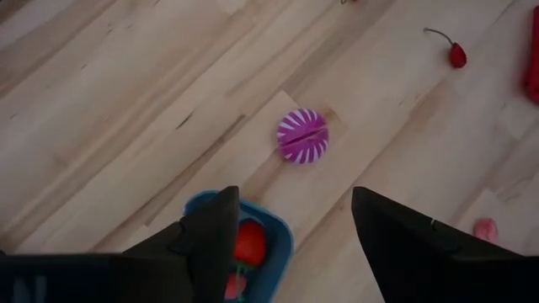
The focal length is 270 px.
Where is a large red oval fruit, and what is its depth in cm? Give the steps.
Position in the image: (249, 251)
Opposite edges: (247, 265), (255, 222)
Span in the image = √((255 − 247)² + (265 − 222)²) = 44 px
Physical span ≈ 4.2 cm
Depth = focal length × physical span ÷ span in the image = 270 × 4.2 ÷ 44 = 25.8 cm
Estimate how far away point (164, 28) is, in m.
0.29
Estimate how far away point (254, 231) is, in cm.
26.8
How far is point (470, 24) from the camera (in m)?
0.35
